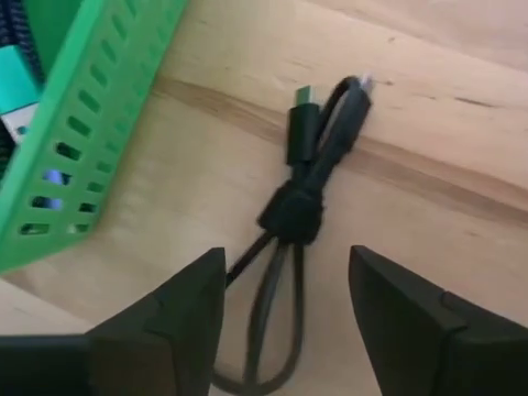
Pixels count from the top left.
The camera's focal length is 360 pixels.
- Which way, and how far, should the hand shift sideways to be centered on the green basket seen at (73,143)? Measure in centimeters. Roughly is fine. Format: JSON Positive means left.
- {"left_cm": 6}
